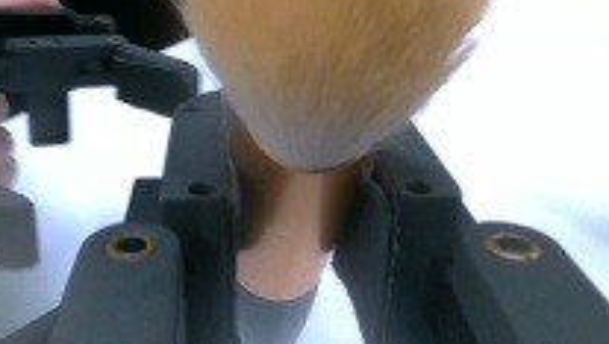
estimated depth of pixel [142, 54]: 248 millimeters
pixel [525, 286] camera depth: 67 millimeters
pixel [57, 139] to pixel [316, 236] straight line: 209 millimeters
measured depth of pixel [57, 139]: 268 millimeters
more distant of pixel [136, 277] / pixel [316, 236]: Pixel [316, 236]
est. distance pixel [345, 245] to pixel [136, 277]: 37 millimeters
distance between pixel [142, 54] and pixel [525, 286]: 208 millimeters
